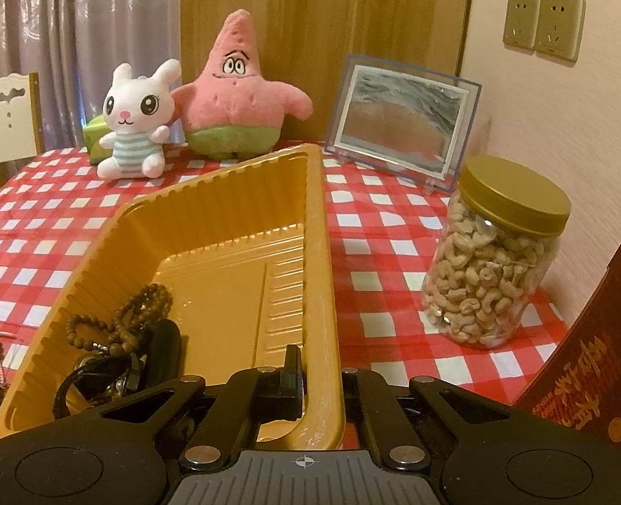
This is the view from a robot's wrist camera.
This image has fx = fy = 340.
From the viewpoint of this photo, the white bunny plush near <134, 122> is 16.4 inches away.
Between the pink starfish plush near <235, 92> and the tabletop near <379, 227>, the distance is 10.9 inches.
The distance between the lens and the tabletop near <379, 227> is 15.6 inches.
The camera is separated from the pink starfish plush near <235, 92> by 17.7 inches.
In camera coordinates, the point at <557, 146> has a depth of 12.0 inches.
The white bunny plush near <134, 122> lies at a distance from the point at <557, 146> of about 21.1 inches.
Along the camera's viewing axis, the point at <62, 105> is 47.1 inches out.
The 3D distance between the point at <541, 33> and the point at <62, 105> comes to 68.3 inches.
